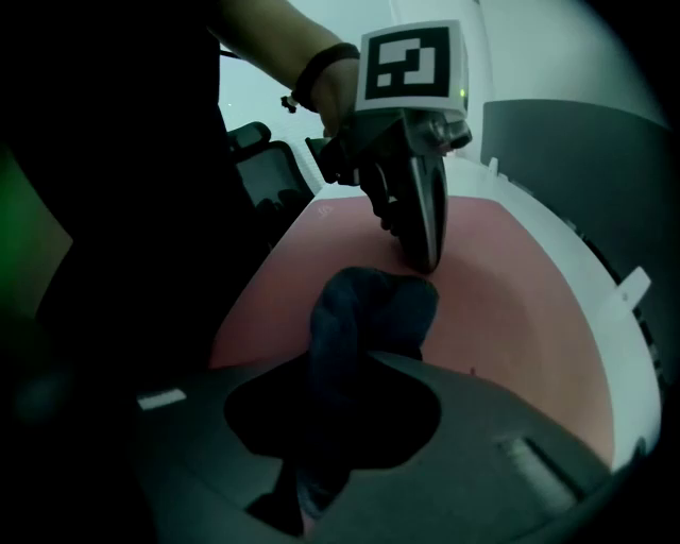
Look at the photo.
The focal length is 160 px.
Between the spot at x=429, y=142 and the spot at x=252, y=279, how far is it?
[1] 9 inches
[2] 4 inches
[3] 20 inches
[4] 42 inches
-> [1] 9 inches
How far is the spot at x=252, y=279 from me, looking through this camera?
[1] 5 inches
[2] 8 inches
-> [2] 8 inches
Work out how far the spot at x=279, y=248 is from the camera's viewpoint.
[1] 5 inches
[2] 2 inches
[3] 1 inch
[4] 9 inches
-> [4] 9 inches
